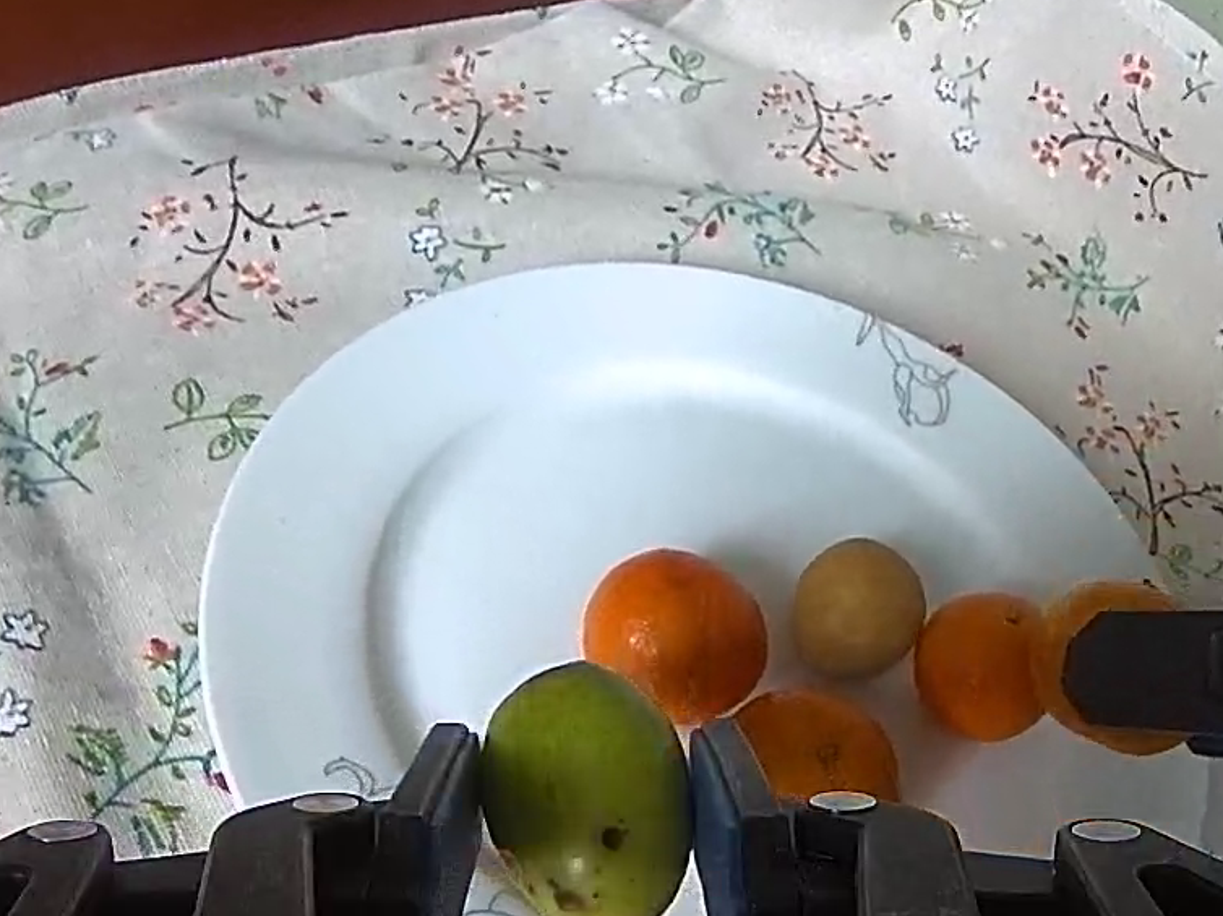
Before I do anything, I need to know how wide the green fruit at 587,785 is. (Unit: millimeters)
About 26mm across.

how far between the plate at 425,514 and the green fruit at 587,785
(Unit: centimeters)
Around 10.8cm.

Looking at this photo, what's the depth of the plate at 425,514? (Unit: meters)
Looks like 0.246m.

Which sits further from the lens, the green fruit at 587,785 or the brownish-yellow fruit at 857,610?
The brownish-yellow fruit, I'd say.

